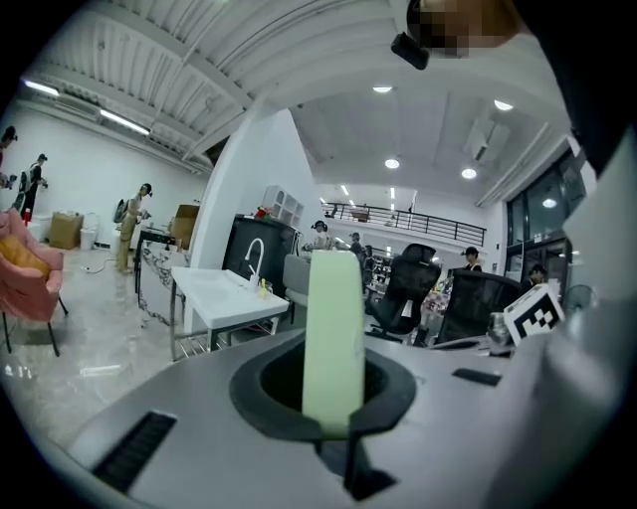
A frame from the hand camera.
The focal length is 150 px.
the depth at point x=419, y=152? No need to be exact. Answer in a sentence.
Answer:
The scene depth at point x=419, y=152 is 15 feet.
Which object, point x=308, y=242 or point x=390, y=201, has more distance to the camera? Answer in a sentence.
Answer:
Of point x=308, y=242 and point x=390, y=201, the one farther from the camera is point x=390, y=201.
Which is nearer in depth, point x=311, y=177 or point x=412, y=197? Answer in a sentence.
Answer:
In the comparison between point x=311, y=177 and point x=412, y=197, the closer to the camera is point x=311, y=177.
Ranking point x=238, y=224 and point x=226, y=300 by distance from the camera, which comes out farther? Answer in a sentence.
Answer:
Looking at point x=238, y=224 and point x=226, y=300, the one further back is point x=238, y=224.
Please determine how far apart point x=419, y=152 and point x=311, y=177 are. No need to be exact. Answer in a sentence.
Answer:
Measured point to point, point x=419, y=152 and point x=311, y=177 are 15 feet apart.
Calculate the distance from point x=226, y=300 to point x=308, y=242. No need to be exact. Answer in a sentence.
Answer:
The vector from point x=226, y=300 to point x=308, y=242 has a length of 12 feet.
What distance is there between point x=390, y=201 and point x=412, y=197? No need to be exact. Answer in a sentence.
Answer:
The real-world distance between point x=390, y=201 and point x=412, y=197 is approximately 3 feet.
